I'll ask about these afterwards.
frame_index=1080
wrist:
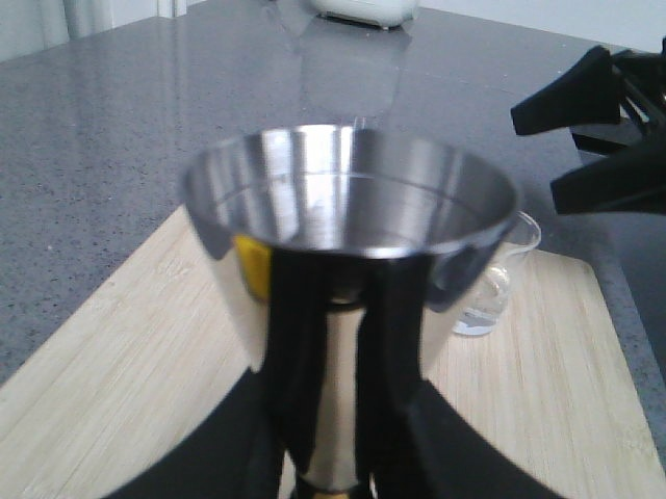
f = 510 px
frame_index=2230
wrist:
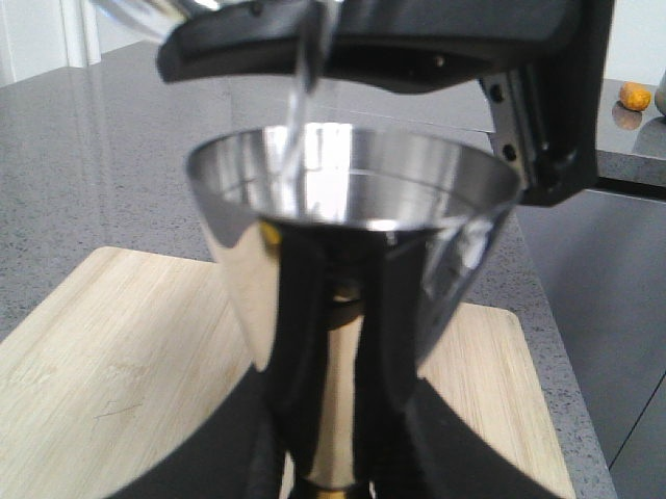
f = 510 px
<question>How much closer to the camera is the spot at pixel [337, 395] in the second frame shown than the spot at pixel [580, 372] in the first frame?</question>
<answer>0.192 m</answer>
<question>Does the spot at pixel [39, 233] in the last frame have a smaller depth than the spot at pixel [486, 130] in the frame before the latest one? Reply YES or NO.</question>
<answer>YES</answer>
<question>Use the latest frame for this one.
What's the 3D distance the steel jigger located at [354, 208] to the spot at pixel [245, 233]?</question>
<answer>about 0.063 m</answer>
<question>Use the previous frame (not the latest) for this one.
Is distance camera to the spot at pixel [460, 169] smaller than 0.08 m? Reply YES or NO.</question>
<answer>NO</answer>
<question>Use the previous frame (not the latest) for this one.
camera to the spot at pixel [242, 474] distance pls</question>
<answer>about 0.060 m</answer>
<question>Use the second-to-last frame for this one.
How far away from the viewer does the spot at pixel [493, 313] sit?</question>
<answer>about 0.280 m</answer>
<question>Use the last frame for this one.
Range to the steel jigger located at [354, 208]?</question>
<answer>about 0.123 m</answer>
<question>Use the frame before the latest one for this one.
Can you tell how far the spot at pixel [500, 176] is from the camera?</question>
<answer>about 0.093 m</answer>
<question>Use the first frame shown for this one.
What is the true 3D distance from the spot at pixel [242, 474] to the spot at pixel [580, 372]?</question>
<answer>about 0.252 m</answer>
